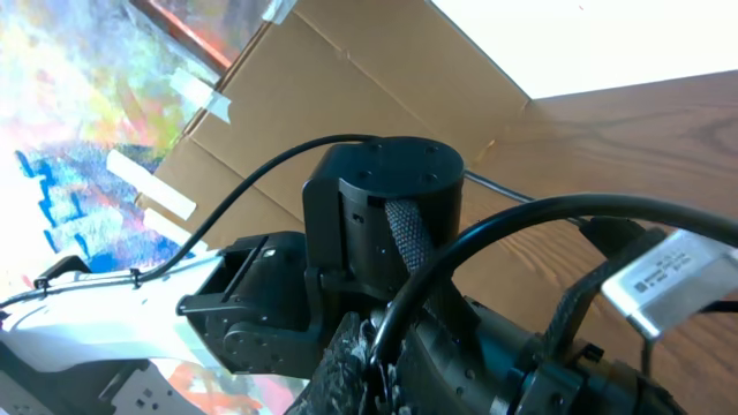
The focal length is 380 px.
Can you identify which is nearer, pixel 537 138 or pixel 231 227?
pixel 537 138

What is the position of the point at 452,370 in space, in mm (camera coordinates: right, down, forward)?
(38, 71, 162)

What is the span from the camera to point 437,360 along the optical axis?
0.167 m

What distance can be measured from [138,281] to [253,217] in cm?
69.6

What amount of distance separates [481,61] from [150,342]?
2.950ft

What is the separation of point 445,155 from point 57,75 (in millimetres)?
1060

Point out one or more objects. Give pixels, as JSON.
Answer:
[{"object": "black cable", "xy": [484, 235]}]

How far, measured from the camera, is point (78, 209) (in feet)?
3.052

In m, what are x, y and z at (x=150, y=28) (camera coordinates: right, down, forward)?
(-0.494, -0.408, 0.850)

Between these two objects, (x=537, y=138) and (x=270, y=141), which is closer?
(x=537, y=138)

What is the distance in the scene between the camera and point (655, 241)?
0.137m

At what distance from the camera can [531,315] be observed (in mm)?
473

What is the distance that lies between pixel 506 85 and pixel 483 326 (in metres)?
0.866

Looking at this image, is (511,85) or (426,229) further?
(511,85)

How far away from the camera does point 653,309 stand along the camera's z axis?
13.2cm

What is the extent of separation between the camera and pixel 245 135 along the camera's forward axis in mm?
903

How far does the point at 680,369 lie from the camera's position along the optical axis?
0.305 metres

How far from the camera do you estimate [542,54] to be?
2.412ft
